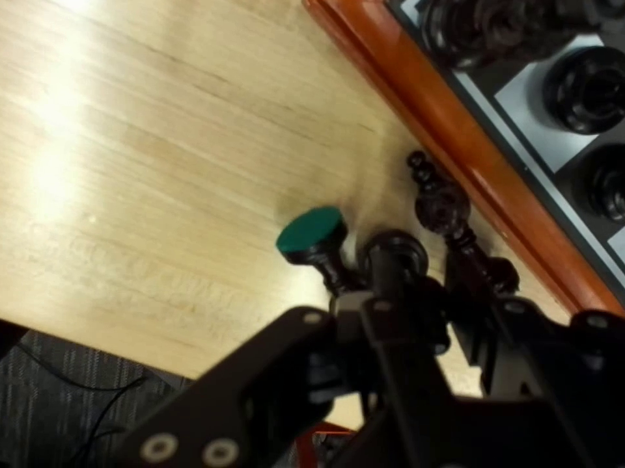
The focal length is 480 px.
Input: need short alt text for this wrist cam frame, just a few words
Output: Robot gripper over dark chess pieces beside a board
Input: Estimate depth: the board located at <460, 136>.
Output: About 17.4 cm from the camera.
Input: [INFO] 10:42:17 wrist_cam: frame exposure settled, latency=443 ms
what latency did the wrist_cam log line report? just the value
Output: 443 ms
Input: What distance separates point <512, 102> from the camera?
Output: It's 16.8 cm away.
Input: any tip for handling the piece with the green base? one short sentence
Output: Grip it gently around the body and avoid knocking the pieces next to it.
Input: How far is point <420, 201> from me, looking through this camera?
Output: Approximately 18.3 cm.
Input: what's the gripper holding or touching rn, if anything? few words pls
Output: Seems to be at dark chess pieces; grip unclear
